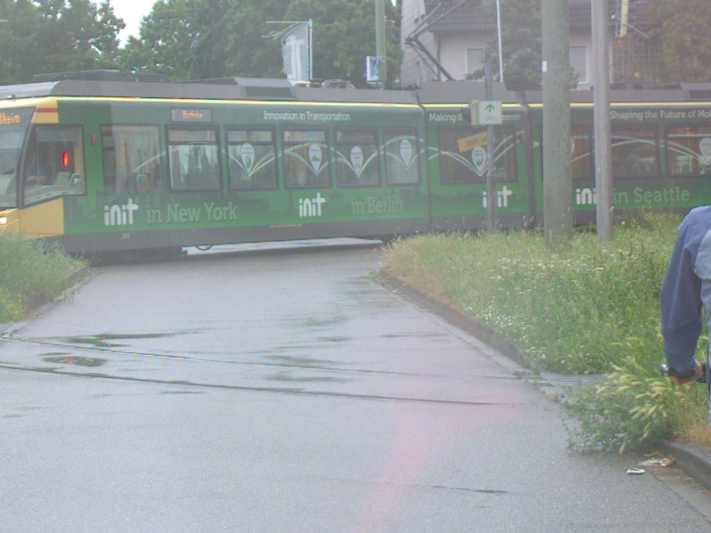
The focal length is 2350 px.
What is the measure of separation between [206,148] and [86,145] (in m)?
2.34

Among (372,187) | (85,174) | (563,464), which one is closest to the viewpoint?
(563,464)

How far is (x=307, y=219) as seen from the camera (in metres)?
46.0

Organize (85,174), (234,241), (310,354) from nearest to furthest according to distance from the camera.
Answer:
(310,354) < (85,174) < (234,241)

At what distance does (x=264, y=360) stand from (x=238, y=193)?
2568 centimetres

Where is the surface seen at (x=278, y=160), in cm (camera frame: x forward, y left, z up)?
(4535, 148, 204)

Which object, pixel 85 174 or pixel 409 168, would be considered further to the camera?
pixel 409 168

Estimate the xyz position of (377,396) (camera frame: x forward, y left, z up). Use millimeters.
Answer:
(15657, -143, -862)

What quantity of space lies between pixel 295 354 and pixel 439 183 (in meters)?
30.5

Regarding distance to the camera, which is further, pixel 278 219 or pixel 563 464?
pixel 278 219

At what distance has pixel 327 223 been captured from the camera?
46.7 metres

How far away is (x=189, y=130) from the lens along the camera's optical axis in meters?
43.2

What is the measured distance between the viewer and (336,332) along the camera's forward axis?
22.1 m

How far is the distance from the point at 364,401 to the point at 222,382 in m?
1.91

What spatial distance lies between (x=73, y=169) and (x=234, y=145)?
3.65 m

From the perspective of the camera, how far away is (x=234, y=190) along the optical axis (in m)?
44.2

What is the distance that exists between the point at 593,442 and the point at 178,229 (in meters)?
31.1

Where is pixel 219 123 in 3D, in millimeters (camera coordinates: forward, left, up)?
(43873, 2541, 2666)

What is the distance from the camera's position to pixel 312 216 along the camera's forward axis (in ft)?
152

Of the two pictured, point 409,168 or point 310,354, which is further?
point 409,168

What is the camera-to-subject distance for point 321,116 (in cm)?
4652

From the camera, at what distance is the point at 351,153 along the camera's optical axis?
47.4m

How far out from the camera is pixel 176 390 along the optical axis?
16227 millimetres
